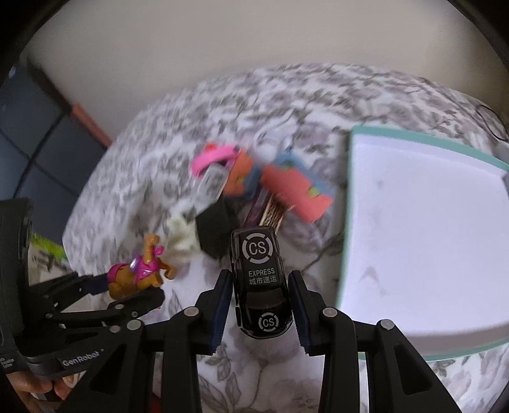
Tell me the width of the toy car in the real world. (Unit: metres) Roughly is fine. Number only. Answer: 0.03
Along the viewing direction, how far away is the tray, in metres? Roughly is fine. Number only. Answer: 0.14
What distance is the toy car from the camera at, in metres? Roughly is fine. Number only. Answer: 0.10
